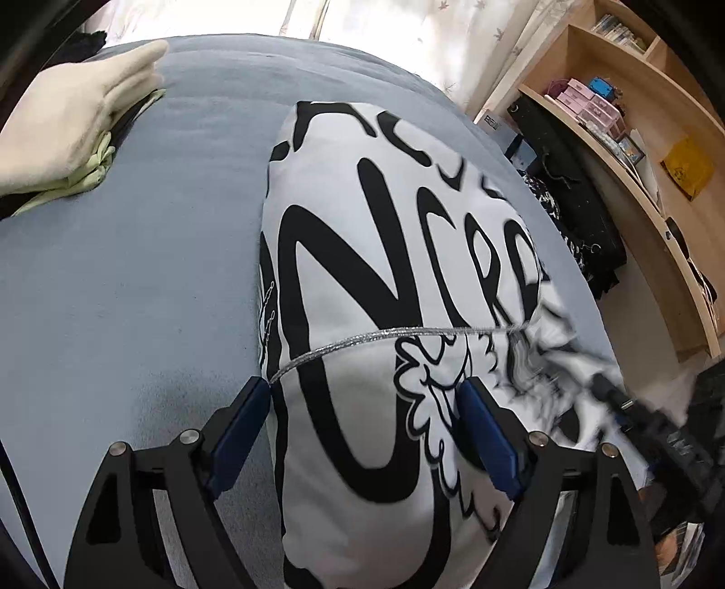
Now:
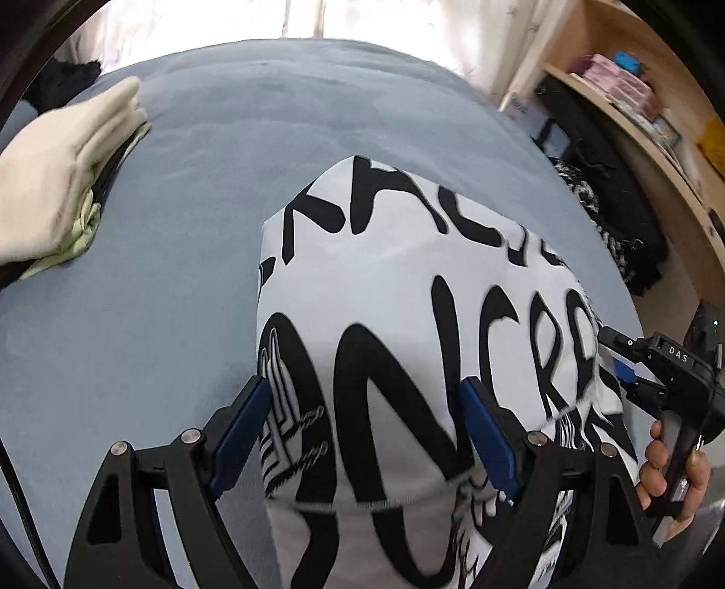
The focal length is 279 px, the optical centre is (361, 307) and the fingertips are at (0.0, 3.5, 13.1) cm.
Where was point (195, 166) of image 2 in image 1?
[210, 128]
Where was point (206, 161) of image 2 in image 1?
[221, 125]
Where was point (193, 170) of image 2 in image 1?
[208, 131]
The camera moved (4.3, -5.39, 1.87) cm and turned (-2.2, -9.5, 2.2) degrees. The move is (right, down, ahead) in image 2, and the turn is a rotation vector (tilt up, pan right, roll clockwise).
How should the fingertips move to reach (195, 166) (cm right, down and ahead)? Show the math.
Same point in image 1: (210, 128)
Lens distortion: significant, but it mostly cancels in the depth
With the camera's turn undone = (210, 128) rotated by (2.2, 9.5, -2.2) degrees = (256, 131)
Disparity in x = 256 - 195 = 61 px
Pixels from centre = 256 - 361 = -105 px
Depth = (focal length * move right - pixels from centre * move ahead) / disparity = (279 * 4.3 - (-105) * 1.87) / 61 = (1199.7 - (-196.35)) / 61 = 1396.05 / 61 = 22.9 cm
Right of the camera ~ -17.6 cm
Down from the camera ~ -14.9 cm
From the fingertips = (right, down, depth) - fingertips = (-17.6, -14.9, 22.9) - (0.0, 3.5, 13.1) = (-17.6, -18.4, 9.8) cm
Between the fingers? no
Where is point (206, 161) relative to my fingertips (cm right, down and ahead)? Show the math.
Same point in image 1: (221, 125)
Lens distortion: significant, but it mostly cancels in the depth
With the camera's turn undone = (221, 125) rotated by (2.2, 9.5, -2.2) degrees = (266, 127)
Disparity in x = 266 - 206 = 60 px
Pixels from centre = 266 - 361 = -95 px
Depth = (focal length * move right - pixels from centre * move ahead) / disparity = (279 * 4.3 - (-95) * 1.87) / 60 = (1199.7 - (-177.65)) / 60 = 1377.35 / 60 = 23.0 cm
Right of the camera ~ -16.2 cm
Down from the camera ~ -15.4 cm
From the fingertips = (right, down, depth) - fingertips = (-16.2, -15.4, 23.0) - (0.0, 3.5, 13.1) = (-16.2, -18.9, 9.9) cm
Between the fingers? no
